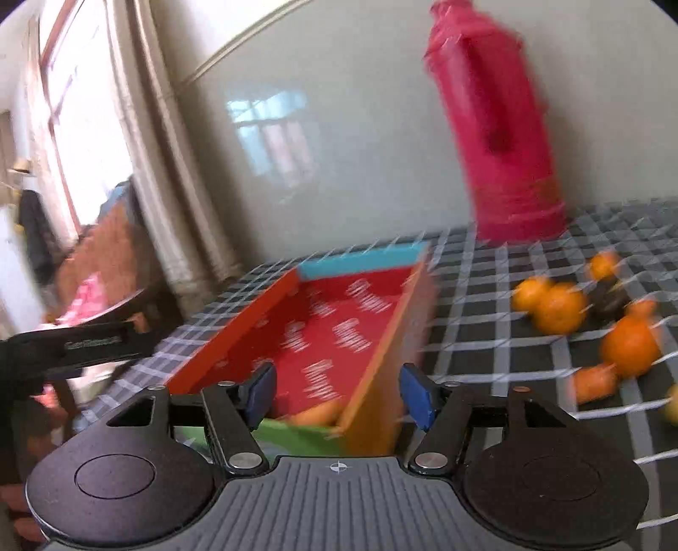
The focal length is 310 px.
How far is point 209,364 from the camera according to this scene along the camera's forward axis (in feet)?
0.825

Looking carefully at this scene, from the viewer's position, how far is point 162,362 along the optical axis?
1.304 feet

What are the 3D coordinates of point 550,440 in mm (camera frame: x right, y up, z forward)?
(49, -34, 55)

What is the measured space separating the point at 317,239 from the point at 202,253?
0.275 meters

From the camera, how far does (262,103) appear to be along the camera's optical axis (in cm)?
56.7

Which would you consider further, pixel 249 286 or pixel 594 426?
pixel 249 286

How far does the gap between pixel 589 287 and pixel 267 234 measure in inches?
25.19

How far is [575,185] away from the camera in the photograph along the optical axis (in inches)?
15.25

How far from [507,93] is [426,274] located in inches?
9.59

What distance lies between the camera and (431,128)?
1.512 ft

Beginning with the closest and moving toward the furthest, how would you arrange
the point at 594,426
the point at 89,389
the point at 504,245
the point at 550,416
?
the point at 550,416 < the point at 594,426 < the point at 504,245 < the point at 89,389

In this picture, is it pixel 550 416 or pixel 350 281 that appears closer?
pixel 550 416

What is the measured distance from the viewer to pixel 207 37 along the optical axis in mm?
536

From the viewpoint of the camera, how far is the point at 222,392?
0.086 meters

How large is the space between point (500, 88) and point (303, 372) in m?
0.373

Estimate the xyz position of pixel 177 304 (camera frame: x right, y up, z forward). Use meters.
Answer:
(-0.417, -0.030, 0.757)

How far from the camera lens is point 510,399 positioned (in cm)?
7.7

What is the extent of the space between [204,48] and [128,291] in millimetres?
705

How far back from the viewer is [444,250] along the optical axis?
428mm

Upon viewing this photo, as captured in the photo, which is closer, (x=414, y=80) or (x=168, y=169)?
(x=414, y=80)

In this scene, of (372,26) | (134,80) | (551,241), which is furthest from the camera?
(134,80)

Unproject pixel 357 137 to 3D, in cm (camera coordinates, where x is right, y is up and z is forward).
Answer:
(3.6, 27.9, 52.4)

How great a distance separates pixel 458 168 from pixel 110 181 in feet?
4.563
